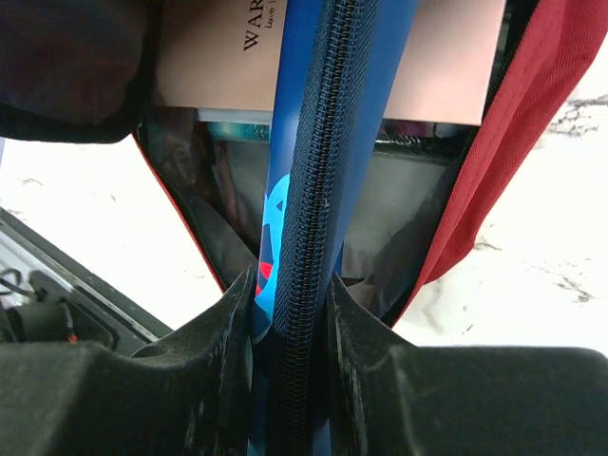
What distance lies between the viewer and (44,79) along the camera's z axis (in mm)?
157

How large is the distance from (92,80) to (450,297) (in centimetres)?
26.1

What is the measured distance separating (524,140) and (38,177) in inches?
23.81

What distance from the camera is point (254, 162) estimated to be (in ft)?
1.078

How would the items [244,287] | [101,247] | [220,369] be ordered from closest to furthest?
[220,369] < [244,287] < [101,247]

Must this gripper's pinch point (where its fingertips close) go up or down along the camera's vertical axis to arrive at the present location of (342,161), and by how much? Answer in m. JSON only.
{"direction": "up", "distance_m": 0.037}

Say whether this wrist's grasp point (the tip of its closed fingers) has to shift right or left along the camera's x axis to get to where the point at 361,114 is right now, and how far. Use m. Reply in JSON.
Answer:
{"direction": "right", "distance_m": 0.020}

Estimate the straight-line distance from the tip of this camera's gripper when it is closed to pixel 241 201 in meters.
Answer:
0.196

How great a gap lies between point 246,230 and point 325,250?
23.5 centimetres

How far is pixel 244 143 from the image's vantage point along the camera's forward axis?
33.3 centimetres

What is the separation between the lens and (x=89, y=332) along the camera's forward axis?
46.9cm

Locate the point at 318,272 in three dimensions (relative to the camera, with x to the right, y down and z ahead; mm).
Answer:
(3, 11, 97)

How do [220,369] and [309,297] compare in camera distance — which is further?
[309,297]

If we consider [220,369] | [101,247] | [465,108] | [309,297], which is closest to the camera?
[220,369]

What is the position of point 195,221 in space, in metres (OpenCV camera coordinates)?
(-0.071, -0.005, 0.239)

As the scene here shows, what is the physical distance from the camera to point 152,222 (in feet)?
1.371

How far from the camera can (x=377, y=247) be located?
0.281m

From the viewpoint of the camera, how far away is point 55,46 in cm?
16.0

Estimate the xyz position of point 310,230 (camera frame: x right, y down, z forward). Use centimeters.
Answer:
(0.1, 0.0, 9.4)

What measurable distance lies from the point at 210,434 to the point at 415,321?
0.782 ft

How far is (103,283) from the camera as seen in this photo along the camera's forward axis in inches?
18.15

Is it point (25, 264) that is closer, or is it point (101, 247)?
point (101, 247)

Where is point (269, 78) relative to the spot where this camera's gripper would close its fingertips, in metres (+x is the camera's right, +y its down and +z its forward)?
(-0.015, -0.105, 0.061)

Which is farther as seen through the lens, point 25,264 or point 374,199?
point 25,264

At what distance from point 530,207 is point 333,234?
20.7cm

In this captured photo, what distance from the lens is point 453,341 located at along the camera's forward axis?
0.884ft

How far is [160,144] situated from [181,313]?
206mm
